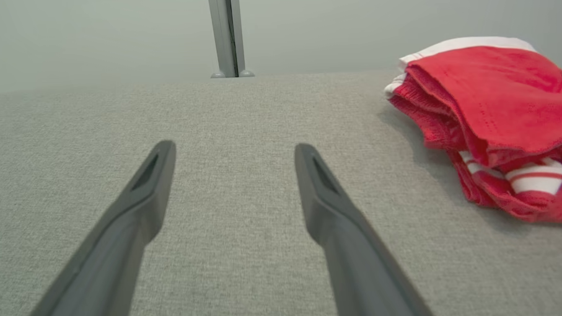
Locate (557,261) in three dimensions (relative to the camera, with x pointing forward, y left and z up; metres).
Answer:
(0.203, -0.166, -0.062)

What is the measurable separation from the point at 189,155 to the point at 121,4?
0.542m

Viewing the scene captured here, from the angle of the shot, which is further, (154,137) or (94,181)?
(154,137)

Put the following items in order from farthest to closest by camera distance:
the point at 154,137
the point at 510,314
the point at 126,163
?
the point at 154,137
the point at 126,163
the point at 510,314

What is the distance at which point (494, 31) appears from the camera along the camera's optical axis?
0.639 m

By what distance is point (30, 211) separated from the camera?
0.223 meters

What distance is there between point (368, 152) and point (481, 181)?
0.081m

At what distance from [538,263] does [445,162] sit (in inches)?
3.55

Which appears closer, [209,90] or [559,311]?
[559,311]

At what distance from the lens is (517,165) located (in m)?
0.216

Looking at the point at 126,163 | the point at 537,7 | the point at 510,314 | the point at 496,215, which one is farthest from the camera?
the point at 537,7

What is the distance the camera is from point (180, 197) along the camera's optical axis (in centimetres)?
23.3

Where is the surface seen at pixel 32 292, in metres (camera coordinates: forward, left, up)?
(0.178, 0.160, -0.088)

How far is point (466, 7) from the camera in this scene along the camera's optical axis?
0.609 meters

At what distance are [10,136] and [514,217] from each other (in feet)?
1.580

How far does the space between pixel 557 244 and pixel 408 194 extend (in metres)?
0.090

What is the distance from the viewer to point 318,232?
8.8 cm

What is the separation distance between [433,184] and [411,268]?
3.09 inches

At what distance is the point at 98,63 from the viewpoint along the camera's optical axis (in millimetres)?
690

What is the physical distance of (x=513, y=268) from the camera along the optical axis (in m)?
0.200

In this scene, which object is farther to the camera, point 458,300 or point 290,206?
point 290,206

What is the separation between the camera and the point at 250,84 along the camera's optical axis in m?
0.403

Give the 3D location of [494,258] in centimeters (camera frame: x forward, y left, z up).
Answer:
(20.5, -12.9, -6.1)
